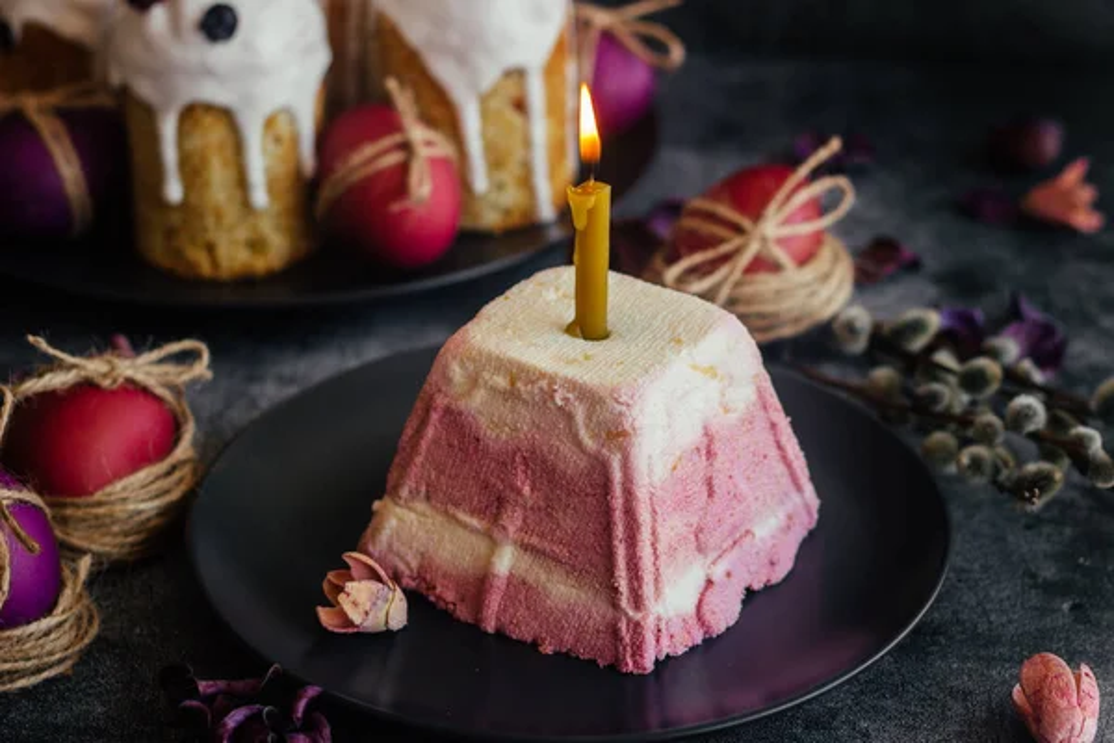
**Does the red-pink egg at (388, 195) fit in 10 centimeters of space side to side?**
Yes.

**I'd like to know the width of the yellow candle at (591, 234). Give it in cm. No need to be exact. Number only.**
1

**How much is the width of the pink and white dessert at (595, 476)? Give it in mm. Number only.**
113

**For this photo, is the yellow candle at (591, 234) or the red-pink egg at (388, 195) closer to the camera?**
yellow candle

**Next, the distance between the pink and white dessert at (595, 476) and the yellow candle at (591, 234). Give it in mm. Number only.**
66

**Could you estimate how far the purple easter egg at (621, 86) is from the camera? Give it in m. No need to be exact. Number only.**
0.90

